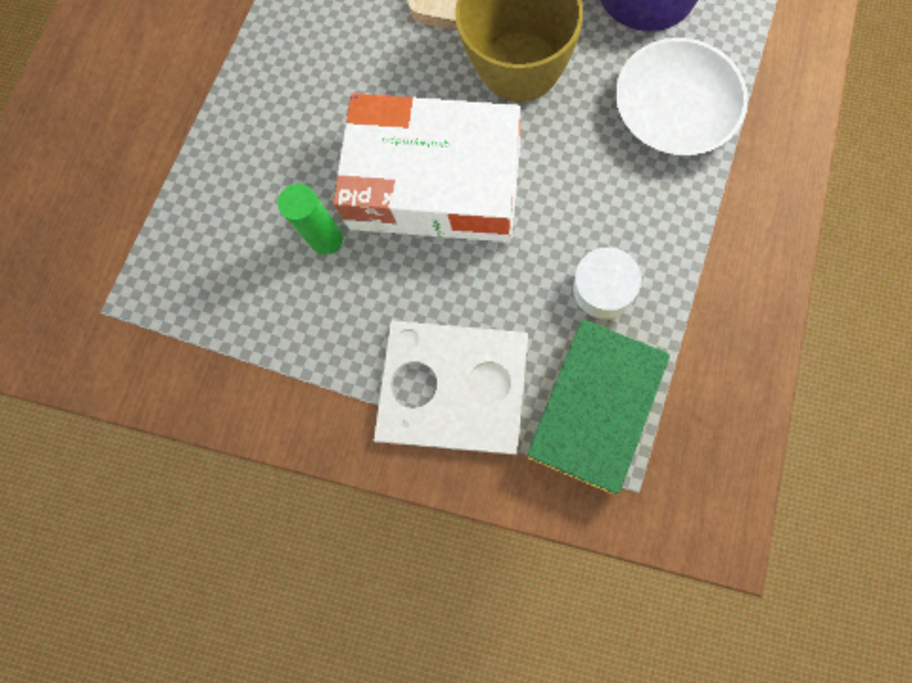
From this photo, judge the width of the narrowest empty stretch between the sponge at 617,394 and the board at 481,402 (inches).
0.3 inches.
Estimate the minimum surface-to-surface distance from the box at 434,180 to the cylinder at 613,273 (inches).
2.3 inches.
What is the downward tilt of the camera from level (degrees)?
77°.
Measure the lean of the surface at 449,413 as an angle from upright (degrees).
90°.
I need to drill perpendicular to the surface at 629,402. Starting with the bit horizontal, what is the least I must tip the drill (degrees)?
90°.
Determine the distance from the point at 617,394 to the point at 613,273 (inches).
3.5 inches.
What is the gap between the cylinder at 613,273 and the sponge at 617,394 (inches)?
0.4 inches.
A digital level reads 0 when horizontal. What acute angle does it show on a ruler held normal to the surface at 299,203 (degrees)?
89°.
